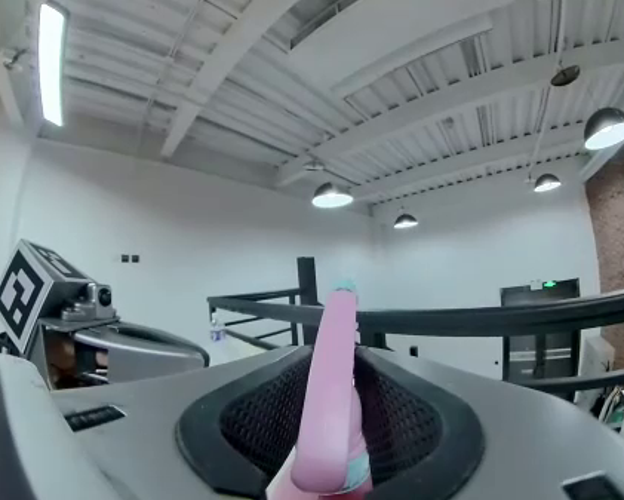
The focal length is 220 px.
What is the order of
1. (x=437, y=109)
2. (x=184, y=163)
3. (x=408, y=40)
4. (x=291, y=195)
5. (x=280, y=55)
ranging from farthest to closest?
1. (x=291, y=195)
2. (x=184, y=163)
3. (x=437, y=109)
4. (x=280, y=55)
5. (x=408, y=40)

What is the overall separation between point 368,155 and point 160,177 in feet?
11.949

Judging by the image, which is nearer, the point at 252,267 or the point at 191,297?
the point at 191,297

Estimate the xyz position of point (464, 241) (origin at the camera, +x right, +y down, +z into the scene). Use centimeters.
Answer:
(378.1, -16.6, 481.2)

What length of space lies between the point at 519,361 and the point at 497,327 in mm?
6459

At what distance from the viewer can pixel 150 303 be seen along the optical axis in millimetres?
3055

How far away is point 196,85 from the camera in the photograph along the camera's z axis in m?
2.034

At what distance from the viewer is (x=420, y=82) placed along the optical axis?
2145 millimetres

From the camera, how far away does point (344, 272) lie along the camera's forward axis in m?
5.427

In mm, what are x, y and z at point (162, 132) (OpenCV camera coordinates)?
(-2468, -1816, 3035)

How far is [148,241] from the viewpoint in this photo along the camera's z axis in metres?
3.085

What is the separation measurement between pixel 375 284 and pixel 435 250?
187.8 cm

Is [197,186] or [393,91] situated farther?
[197,186]

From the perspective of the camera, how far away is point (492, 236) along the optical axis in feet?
14.298

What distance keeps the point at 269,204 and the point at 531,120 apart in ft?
16.949

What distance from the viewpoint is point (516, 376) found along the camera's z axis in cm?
384.6

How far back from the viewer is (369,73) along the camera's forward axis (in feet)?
5.819
